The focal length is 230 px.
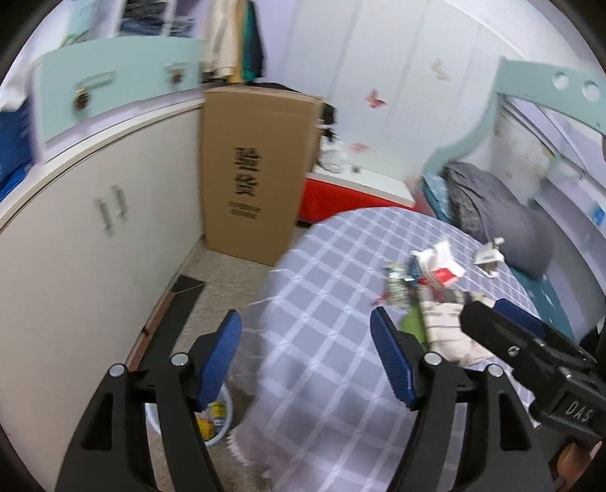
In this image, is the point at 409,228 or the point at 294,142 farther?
the point at 294,142

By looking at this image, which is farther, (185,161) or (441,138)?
(441,138)

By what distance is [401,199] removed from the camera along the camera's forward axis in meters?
1.300

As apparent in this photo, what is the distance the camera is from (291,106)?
69.5 centimetres

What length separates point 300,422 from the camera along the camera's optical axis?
0.152 meters

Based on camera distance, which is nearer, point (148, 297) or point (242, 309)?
point (148, 297)

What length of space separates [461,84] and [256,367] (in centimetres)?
178.2

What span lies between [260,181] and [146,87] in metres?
0.605

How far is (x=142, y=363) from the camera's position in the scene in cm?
69.6

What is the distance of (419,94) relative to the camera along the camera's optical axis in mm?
1089

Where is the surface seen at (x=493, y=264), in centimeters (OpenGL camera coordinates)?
(36.2, -2.2, -33.7)

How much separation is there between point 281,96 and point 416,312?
78.2 centimetres

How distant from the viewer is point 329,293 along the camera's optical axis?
26.0 cm

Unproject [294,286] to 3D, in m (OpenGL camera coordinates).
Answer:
(-0.011, -0.038, -0.257)

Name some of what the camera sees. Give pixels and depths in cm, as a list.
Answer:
- box [258,178]: 91.2 cm

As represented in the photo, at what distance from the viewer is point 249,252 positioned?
118.5 cm

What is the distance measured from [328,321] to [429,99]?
5.150 feet

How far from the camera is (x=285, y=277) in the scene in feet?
0.866
